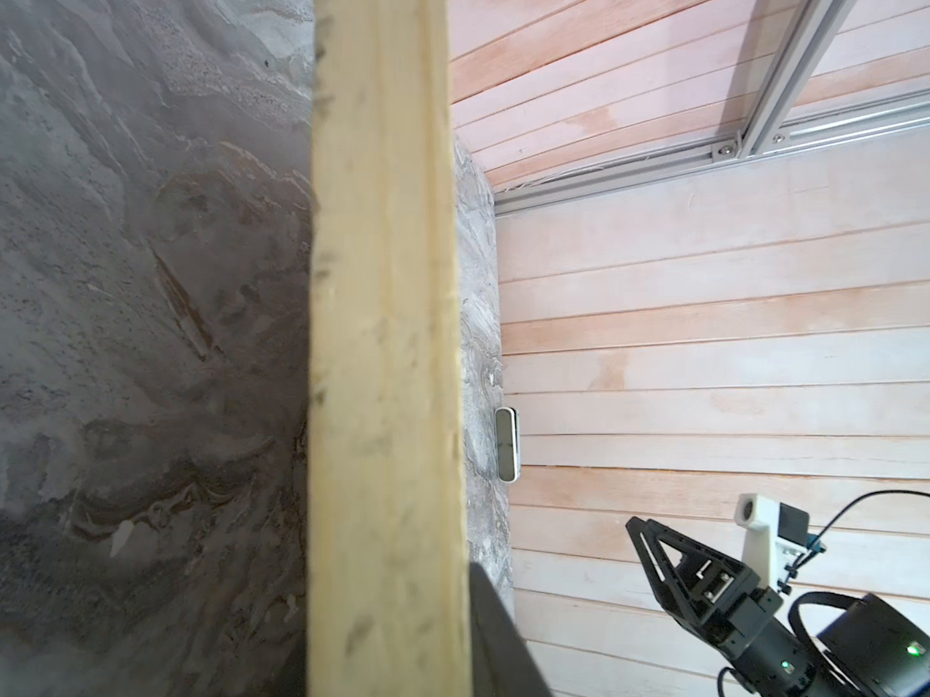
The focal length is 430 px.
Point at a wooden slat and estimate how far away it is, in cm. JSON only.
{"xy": [528, 298], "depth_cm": 78.8}
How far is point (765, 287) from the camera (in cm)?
63.3
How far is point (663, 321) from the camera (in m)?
0.69
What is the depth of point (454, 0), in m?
0.40
